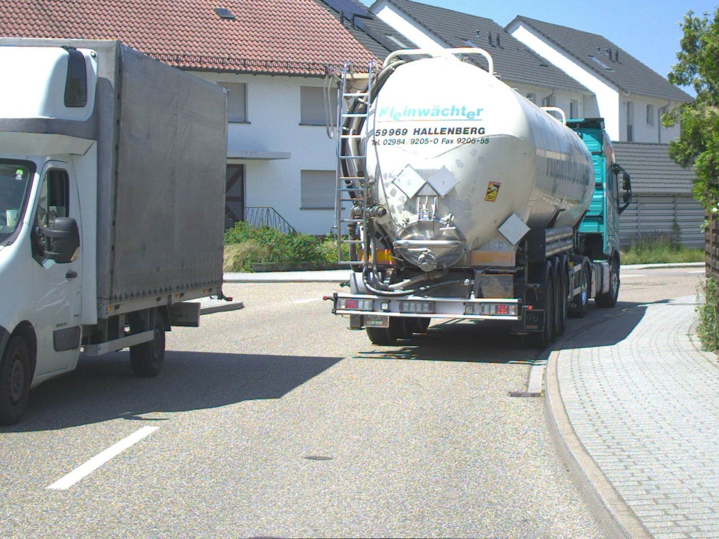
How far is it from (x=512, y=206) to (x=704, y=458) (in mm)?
9108

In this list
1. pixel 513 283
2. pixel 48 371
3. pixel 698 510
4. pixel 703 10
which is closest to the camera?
pixel 698 510

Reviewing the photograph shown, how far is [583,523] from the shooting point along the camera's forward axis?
8430mm

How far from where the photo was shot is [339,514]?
8604 mm

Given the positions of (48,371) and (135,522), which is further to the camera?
(48,371)

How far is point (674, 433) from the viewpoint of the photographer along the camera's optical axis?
37.0 ft

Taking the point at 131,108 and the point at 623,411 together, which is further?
the point at 131,108

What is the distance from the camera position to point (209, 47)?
160 ft

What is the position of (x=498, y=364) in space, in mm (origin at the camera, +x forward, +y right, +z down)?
(18913, 1707, 1152)

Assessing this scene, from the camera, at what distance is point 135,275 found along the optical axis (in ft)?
45.7

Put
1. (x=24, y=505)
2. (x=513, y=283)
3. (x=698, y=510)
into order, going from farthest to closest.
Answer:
(x=513, y=283) > (x=24, y=505) > (x=698, y=510)

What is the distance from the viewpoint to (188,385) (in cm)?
1538

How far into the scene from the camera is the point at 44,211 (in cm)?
1346

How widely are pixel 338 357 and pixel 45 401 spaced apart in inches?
290

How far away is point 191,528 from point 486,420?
530cm

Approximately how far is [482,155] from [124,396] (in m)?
6.10

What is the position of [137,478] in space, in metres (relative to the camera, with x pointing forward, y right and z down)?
(9.70, -1.40, 1.31)

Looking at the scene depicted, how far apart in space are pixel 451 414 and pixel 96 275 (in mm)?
3335

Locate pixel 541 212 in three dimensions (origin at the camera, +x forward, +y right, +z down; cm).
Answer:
(1965, 232, -72)

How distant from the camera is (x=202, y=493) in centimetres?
920

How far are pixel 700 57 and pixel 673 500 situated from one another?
42.8 feet

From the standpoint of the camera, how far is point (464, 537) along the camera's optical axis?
8.04 metres

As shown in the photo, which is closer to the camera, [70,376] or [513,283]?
[70,376]
